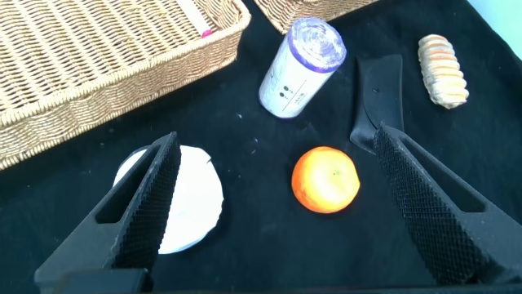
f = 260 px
Quick check: width of the orange seen at (325,179)?
Answer: My estimate is 0.07 m.
How much jaw opening does the purple cap seen at (316,45) require?
Answer: About 0.06 m.
